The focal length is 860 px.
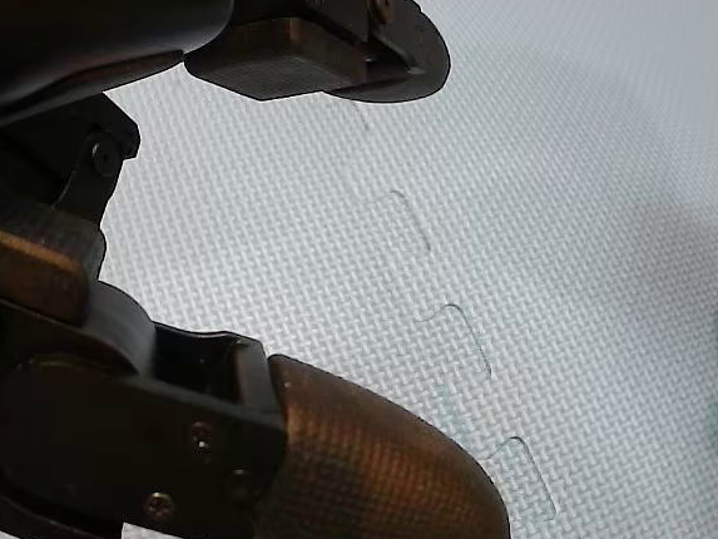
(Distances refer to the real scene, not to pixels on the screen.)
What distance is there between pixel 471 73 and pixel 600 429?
19.9 centimetres

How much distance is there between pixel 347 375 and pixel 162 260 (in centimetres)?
8.3

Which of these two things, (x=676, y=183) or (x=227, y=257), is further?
(x=676, y=183)

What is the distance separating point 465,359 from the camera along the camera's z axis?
0.999 ft

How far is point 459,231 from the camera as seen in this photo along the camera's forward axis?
343mm

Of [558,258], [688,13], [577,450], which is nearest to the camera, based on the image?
[577,450]

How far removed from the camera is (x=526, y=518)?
10.54 inches

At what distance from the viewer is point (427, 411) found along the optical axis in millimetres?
288

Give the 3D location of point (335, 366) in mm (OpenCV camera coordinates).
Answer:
(-8, 33, 293)

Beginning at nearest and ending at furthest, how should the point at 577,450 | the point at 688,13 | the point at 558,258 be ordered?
the point at 577,450 < the point at 558,258 < the point at 688,13

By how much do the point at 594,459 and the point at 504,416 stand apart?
0.037 m

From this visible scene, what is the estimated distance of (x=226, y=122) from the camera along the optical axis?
0.364 metres

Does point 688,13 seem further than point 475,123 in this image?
Yes

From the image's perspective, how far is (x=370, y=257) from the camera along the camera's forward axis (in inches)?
12.89

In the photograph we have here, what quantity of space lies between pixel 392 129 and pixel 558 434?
0.518ft

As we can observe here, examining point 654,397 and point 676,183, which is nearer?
point 654,397

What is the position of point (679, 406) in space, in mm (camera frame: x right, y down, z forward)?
(127, 52, 304)

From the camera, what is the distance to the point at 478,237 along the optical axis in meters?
0.342

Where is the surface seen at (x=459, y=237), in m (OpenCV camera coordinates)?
(0.040, -0.013, 0.341)

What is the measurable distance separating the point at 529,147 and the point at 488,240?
66 millimetres

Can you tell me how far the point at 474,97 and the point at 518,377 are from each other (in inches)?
6.18

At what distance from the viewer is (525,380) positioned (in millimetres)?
302

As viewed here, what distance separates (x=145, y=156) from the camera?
0.344m
